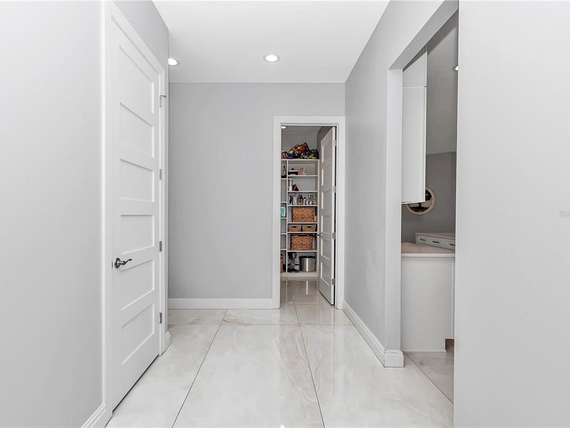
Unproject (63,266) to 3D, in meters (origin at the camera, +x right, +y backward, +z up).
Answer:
(-0.93, -1.51, -0.22)

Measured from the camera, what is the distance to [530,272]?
1.23m

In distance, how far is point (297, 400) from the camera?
218cm

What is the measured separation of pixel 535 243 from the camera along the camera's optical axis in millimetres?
1212

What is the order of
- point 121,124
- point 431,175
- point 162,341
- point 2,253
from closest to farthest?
point 2,253 → point 121,124 → point 162,341 → point 431,175

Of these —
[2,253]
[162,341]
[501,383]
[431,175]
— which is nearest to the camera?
[2,253]

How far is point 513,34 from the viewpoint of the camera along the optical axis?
1.31 metres

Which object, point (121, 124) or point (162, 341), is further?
point (162, 341)

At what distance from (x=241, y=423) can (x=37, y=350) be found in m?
1.08

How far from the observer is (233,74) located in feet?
13.3

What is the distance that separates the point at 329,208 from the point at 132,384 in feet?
9.86

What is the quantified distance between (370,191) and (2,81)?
2622 mm

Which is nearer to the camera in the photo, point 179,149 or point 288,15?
point 288,15

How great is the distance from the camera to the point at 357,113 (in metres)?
3.73

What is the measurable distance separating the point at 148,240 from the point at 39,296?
120 cm

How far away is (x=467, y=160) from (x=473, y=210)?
8.8 inches

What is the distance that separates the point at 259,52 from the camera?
3.49m

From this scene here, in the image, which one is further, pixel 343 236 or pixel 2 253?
pixel 343 236

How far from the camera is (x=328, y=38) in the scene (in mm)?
3219

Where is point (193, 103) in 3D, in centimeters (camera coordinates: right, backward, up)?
(-107, -426, 129)

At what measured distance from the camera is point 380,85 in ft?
9.54

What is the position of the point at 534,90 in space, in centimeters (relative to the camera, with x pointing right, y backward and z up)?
(81, -122, 40)

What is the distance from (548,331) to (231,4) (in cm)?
271
